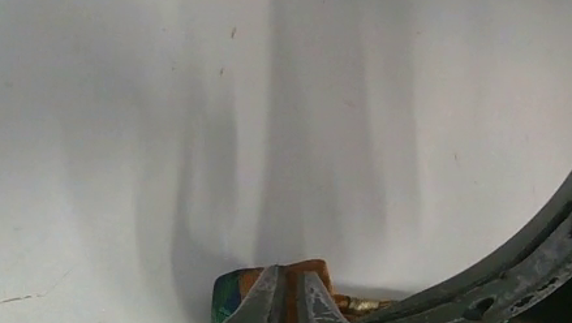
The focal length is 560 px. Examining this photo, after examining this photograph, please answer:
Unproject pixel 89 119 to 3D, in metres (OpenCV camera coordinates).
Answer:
(-0.057, -0.012, 0.166)

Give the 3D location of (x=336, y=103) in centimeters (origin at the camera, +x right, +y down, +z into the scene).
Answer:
(2.0, -2.3, 22.5)

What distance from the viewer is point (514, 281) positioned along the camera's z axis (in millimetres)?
143

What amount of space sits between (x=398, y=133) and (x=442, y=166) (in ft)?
0.110

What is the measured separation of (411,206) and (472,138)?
0.187 feet

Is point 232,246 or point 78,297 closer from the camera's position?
point 78,297

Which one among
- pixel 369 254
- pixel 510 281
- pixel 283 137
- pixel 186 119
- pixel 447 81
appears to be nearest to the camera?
pixel 510 281

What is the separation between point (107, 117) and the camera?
0.169 metres

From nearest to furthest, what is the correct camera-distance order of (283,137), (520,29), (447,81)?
1. (283,137)
2. (447,81)
3. (520,29)

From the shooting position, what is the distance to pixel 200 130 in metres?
0.188

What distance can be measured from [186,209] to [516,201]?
19.7 centimetres

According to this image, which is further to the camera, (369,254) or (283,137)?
(369,254)

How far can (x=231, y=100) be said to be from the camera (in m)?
0.196

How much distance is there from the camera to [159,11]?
0.596 feet

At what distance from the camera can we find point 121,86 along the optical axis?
172 mm

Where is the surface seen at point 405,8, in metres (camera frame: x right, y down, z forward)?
(0.053, -0.067, 0.253)

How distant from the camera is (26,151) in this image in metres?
0.155

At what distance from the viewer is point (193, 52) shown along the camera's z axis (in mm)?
188

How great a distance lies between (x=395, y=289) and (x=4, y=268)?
15.6 centimetres

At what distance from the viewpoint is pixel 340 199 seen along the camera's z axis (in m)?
0.224

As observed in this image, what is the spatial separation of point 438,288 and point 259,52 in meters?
0.102

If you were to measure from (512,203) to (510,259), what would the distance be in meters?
0.154
